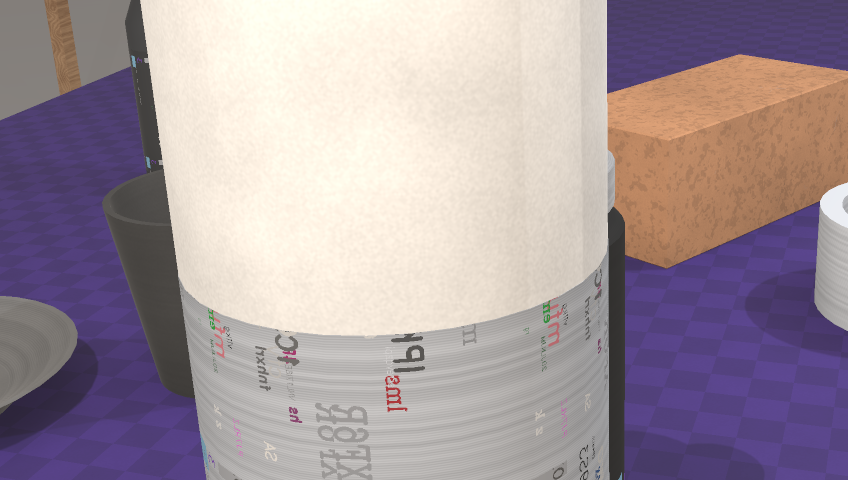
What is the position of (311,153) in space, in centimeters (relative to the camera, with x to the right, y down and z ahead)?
(-1.9, -1.4, 20.3)

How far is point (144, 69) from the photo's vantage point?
75.9 centimetres

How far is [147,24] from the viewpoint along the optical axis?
0.725ft

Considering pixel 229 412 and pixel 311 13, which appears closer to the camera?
pixel 311 13

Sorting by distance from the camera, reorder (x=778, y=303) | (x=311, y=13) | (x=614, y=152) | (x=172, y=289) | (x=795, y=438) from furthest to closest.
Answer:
(x=614, y=152) → (x=778, y=303) → (x=172, y=289) → (x=795, y=438) → (x=311, y=13)

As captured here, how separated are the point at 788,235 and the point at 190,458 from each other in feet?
1.16

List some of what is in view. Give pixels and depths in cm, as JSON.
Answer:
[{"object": "box", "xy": [723, 152], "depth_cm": 63.7}]

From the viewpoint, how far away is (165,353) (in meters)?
0.52

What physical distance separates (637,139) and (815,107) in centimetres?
12.8

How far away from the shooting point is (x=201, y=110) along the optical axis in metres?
0.21

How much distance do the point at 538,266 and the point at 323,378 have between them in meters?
0.04

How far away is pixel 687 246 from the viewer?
2.089 feet

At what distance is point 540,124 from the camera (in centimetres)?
21.1

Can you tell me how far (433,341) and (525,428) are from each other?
0.03 meters

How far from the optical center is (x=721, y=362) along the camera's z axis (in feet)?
1.74

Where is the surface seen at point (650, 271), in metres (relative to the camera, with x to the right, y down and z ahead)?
(0.116, 0.016, 0.629)

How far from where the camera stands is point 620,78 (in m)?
1.01

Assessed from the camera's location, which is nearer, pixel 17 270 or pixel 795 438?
pixel 795 438
